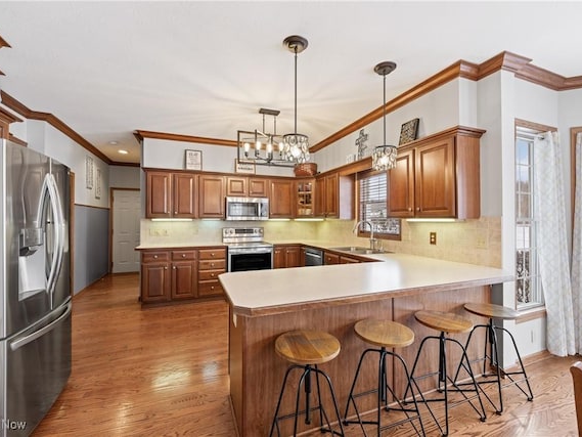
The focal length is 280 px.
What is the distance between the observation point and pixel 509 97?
248 centimetres

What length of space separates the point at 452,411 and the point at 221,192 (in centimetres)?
437

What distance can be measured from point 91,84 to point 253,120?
1879 mm

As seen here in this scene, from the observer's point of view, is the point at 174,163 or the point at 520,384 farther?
the point at 174,163

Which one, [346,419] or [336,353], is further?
[346,419]

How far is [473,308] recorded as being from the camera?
210 cm

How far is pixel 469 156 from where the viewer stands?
253cm

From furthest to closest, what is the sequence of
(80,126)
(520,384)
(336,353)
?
(80,126)
(520,384)
(336,353)

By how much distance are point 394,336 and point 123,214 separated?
7314 millimetres

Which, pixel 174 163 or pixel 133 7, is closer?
pixel 133 7

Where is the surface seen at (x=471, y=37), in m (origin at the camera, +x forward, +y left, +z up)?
(2.18, -1.42, 1.42)

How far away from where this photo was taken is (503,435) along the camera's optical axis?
172cm

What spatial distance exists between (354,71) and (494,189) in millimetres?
1684

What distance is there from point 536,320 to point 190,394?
3.19m

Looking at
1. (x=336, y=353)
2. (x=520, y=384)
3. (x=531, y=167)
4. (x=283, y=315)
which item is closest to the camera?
(x=336, y=353)

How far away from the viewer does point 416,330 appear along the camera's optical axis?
2.12 metres

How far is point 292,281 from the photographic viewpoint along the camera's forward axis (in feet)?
6.63

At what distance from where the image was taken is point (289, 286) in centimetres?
190

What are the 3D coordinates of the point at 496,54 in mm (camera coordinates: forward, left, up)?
(2382, -1772, 1409)

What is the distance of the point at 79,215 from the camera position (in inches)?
204

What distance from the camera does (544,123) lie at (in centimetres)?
275

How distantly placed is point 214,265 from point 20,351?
3048 millimetres

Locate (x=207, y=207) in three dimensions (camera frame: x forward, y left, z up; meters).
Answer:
(5.01, 1.48, 0.20)
